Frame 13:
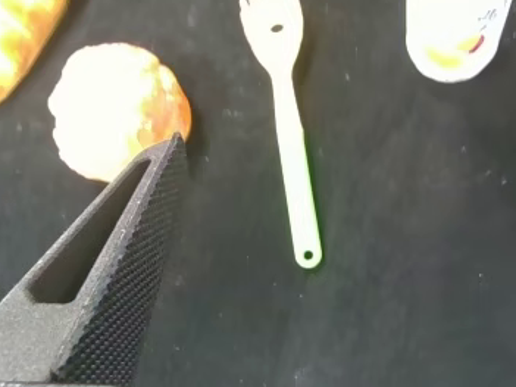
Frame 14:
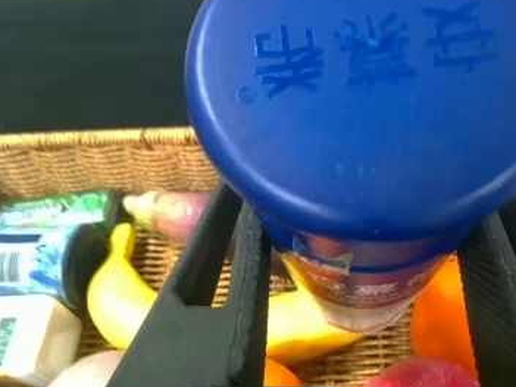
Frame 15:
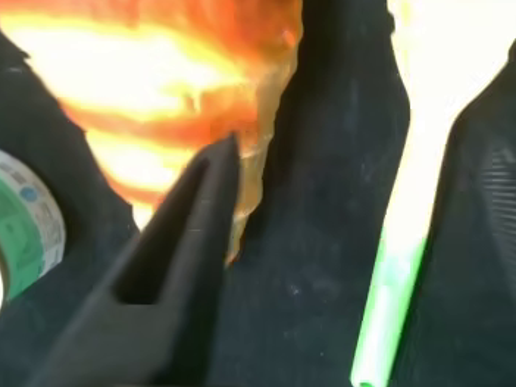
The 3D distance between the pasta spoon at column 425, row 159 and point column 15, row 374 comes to 242mm.
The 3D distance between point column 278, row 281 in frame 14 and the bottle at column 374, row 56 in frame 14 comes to 219mm.
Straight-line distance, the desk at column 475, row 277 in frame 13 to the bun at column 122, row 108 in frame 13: 201mm.
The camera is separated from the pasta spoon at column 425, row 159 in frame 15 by 134mm.
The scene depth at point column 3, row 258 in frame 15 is 183mm.
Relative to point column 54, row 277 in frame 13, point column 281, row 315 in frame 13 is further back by 165mm.
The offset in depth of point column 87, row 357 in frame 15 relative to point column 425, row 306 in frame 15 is -80mm.
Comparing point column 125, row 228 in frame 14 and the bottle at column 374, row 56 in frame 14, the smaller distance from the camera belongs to the bottle at column 374, row 56 in frame 14.
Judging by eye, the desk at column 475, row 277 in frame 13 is 229mm from the camera.
